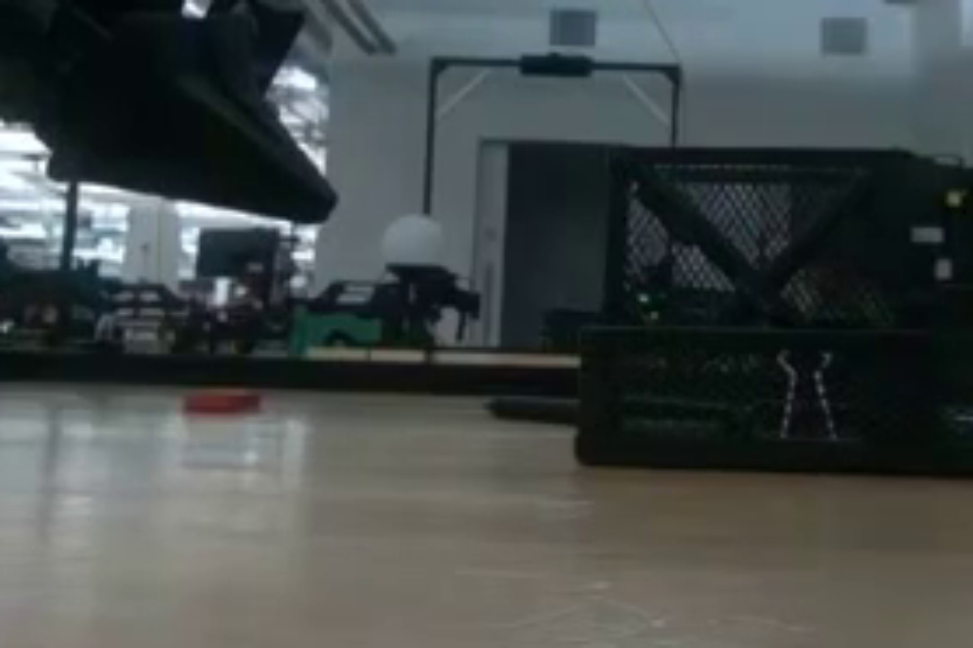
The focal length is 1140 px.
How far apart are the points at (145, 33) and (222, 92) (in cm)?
3.9
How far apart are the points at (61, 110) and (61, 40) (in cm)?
2.1
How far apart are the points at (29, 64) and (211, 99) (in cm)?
5.0
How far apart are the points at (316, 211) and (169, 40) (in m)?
0.067
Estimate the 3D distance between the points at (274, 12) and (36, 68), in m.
0.108
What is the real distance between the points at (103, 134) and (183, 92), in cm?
2.9
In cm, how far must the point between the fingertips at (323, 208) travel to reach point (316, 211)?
0.4
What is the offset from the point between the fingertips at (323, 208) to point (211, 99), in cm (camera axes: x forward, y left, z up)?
-1.3, 3.1, 3.3
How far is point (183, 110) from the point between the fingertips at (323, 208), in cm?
5.1
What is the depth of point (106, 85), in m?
0.336
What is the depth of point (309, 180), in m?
0.360
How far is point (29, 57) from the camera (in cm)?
32.4
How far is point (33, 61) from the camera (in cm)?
32.4
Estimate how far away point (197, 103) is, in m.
0.348
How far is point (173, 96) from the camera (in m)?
0.348
